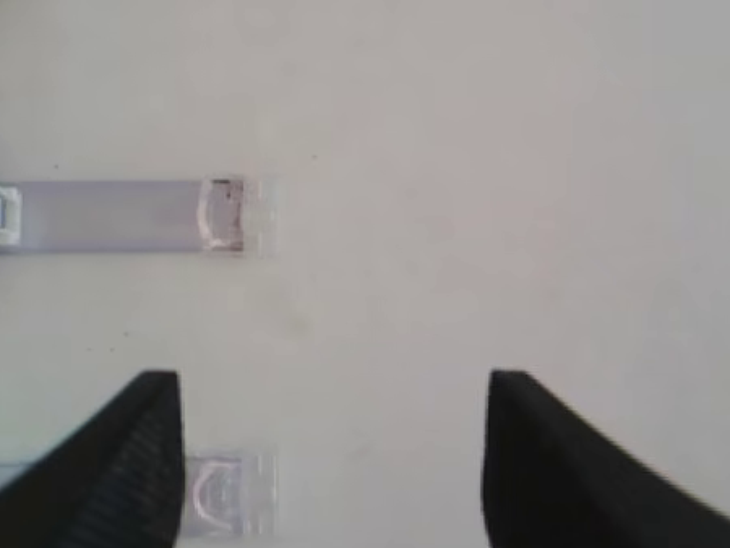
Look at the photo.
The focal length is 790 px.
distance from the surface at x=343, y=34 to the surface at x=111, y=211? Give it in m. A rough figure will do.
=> 0.14 m or so.
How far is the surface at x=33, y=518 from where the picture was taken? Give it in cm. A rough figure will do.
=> Roughly 8 cm from the viewpoint.
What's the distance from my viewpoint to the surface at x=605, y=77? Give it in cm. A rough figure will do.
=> Somewhere near 39 cm.
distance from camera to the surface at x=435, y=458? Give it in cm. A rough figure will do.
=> Around 36 cm.
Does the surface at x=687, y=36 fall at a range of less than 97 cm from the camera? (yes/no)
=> yes
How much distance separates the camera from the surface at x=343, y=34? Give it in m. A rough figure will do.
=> It's 0.38 m away.
